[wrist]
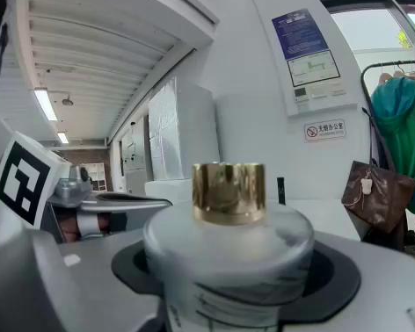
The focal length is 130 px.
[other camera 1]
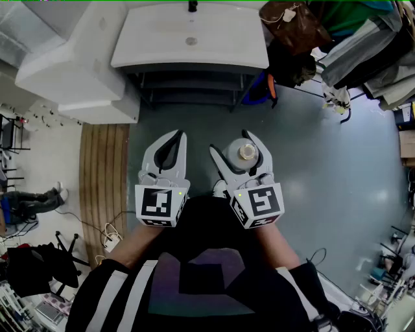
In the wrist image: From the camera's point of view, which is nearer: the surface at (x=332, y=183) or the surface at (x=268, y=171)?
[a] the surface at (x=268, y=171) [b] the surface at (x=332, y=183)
b
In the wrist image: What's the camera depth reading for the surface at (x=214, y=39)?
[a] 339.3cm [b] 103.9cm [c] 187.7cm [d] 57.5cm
b
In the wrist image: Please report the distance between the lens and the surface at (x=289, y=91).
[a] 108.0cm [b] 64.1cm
b
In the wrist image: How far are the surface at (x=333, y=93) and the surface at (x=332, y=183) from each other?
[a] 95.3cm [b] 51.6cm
b
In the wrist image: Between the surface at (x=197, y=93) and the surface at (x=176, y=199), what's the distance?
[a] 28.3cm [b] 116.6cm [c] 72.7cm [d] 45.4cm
c
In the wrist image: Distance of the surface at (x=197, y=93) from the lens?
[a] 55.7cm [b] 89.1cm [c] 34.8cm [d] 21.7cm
b
